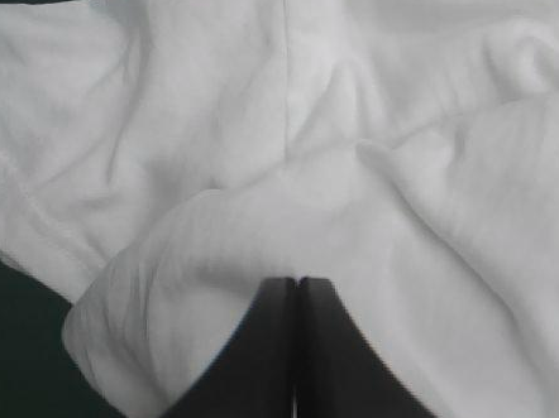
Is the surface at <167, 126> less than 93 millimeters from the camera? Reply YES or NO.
NO
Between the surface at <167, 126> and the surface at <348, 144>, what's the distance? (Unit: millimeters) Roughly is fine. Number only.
60
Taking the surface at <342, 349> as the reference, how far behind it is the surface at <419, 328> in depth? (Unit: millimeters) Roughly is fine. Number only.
91
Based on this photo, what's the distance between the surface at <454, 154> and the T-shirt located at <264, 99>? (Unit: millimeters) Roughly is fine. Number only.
60
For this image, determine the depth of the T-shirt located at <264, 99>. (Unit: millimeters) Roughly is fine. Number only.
192
